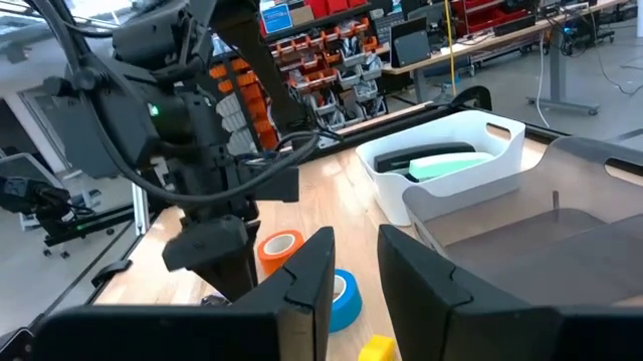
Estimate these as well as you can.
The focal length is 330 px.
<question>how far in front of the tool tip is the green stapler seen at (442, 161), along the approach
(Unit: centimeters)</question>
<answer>Around 32.6 cm to go.</answer>
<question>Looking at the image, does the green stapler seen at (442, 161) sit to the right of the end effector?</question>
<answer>Yes.</answer>
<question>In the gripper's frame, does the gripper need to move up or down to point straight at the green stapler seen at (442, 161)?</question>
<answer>The gripper should go down.</answer>
